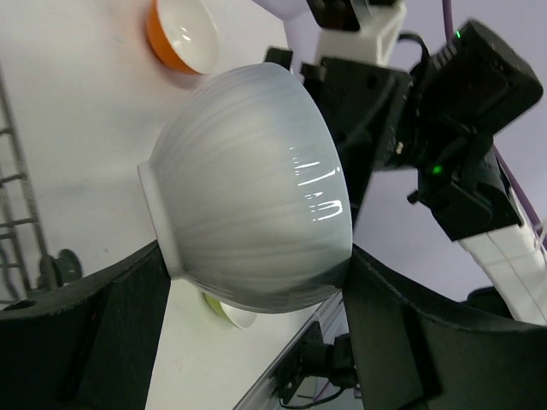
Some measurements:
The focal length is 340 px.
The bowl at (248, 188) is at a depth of 11.1 centimetres.
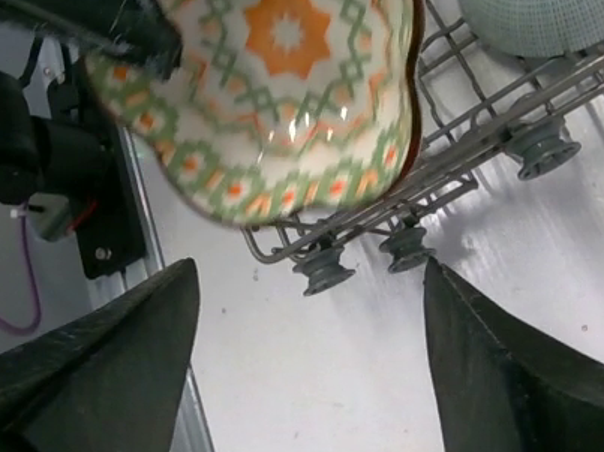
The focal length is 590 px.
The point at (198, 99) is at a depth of 16.2 centimetres.
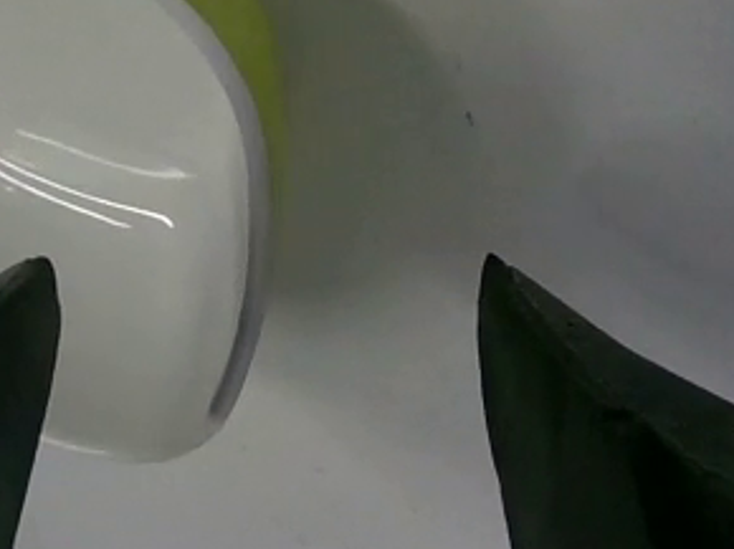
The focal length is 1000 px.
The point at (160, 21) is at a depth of 16.7 centimetres.
